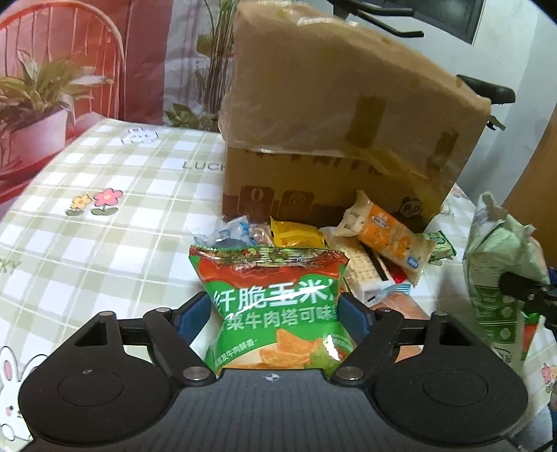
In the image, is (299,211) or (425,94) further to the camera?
(299,211)

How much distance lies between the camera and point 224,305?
158 millimetres

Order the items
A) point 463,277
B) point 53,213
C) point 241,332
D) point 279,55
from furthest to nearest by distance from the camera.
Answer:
point 463,277 → point 53,213 → point 279,55 → point 241,332

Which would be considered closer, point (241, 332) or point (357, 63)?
point (241, 332)

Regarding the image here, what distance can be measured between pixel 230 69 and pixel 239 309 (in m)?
0.753

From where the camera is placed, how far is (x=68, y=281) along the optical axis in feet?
0.645

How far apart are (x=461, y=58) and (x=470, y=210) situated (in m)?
0.834

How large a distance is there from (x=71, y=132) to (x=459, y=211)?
0.856m

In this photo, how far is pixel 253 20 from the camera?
150mm

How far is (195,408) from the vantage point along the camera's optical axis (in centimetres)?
4.6

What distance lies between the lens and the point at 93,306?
0.188 metres

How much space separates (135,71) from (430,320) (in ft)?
2.190

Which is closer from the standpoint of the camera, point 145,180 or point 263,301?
point 263,301

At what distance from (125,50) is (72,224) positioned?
16.66 inches

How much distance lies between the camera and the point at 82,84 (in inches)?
14.28

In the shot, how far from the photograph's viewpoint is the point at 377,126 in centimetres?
22.0

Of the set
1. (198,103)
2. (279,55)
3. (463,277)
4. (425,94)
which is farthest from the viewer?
(198,103)

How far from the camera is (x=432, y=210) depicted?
31.2 cm

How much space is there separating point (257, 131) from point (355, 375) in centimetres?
20.9

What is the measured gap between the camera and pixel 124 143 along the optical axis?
15.29 inches

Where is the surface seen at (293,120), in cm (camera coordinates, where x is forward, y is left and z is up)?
(21.4, -1.9, 10.1)

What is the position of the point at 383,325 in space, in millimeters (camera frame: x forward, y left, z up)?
(85, -40, -33)

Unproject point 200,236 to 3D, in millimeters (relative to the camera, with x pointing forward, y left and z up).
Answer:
(249, 71, -2)
